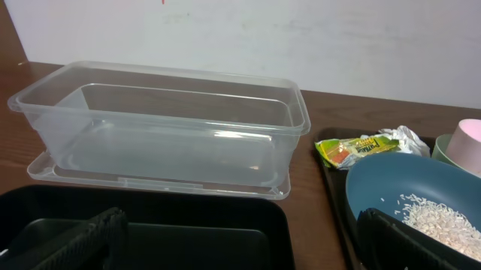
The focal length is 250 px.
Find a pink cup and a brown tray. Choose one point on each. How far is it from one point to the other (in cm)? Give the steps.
Pink cup: pixel (463, 151), depth ≈ 31.0 cm
Brown tray: pixel (334, 176), depth ≈ 34.5 cm
Difference across the image ≈ 15.8 cm
Depth difference = 34.5 - 31.0 = 3.5 cm
Distance = √(difference across the image² + depth difference²) = √(15.8² + 3.5²) = 16.2 cm
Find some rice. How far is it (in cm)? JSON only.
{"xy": [431, 217], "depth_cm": 29.1}
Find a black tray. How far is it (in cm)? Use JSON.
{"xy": [196, 232], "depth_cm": 25.8}
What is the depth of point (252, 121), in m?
0.39
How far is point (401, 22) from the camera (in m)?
0.51
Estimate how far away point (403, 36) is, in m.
0.53
